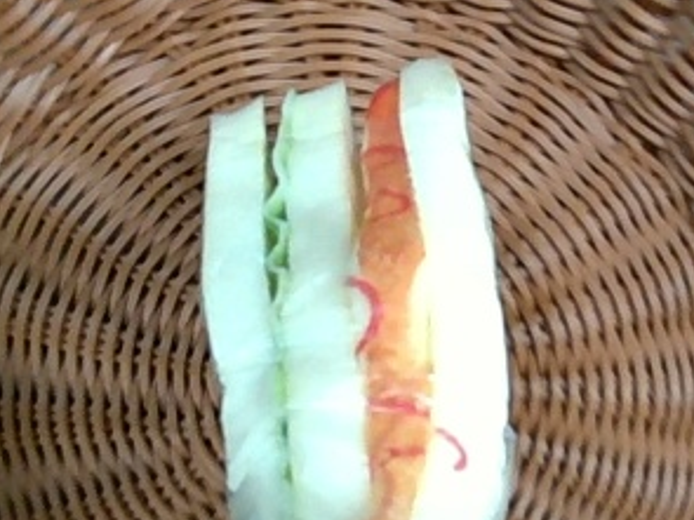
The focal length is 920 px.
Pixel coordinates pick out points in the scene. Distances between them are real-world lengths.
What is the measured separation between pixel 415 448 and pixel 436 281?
29mm

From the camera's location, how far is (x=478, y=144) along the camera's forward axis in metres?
0.247

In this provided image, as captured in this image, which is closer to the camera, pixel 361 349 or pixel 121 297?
pixel 361 349

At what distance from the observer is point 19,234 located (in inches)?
10.00

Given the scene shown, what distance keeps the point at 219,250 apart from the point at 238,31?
0.353 feet

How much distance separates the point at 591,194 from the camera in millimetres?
247

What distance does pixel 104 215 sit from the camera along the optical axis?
255 millimetres

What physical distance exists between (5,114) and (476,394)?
164 mm

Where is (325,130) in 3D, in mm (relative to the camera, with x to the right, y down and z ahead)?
(-4, -25, 176)

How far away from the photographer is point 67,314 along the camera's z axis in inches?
9.97

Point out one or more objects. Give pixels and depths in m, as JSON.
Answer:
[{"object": "sandwich", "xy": [358, 372], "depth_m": 0.139}]

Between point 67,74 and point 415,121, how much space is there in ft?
0.395

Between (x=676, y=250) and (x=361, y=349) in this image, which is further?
(x=676, y=250)

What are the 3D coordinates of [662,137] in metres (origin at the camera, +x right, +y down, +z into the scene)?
(0.088, -0.034, 0.246)

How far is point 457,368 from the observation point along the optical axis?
5.51 inches

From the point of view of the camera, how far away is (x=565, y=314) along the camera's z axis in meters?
0.245

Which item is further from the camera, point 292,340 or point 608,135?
point 608,135

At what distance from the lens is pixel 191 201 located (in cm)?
25.4
